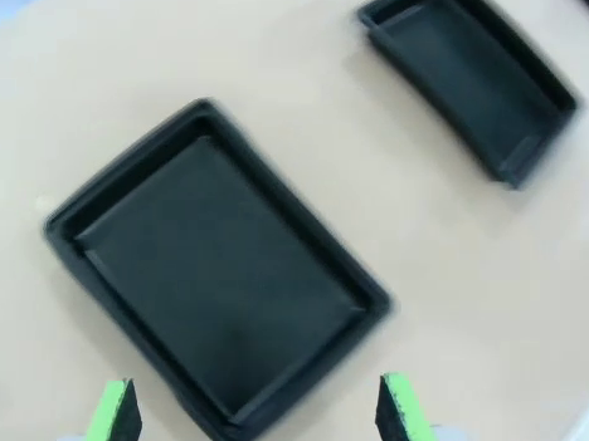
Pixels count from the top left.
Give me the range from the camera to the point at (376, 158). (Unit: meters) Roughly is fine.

Approx. 0.33 meters.

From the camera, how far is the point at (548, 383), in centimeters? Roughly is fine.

Approx. 31 centimeters.

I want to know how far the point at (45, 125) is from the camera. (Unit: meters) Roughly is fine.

Approx. 0.30 meters.

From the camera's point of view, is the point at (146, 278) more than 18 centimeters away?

Yes.

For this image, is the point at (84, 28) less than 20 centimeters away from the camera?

No.

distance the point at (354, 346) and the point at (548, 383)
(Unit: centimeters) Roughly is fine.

Approx. 19 centimeters.

